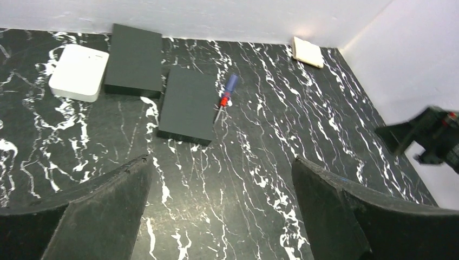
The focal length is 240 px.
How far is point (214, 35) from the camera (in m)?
0.60
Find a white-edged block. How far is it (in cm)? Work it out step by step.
Pixel: (75, 80)
Edge pixels: (56, 67), (101, 79)
Size in the image = √((101 − 56)² + (79 − 67)²) = 47 px
True size ≈ 7.7 cm
Distance from the camera = focal length × true size / size in the image = 240 × 7.7 / 47 = 39.3 cm
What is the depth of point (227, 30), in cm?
59.9
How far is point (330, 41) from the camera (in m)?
0.80
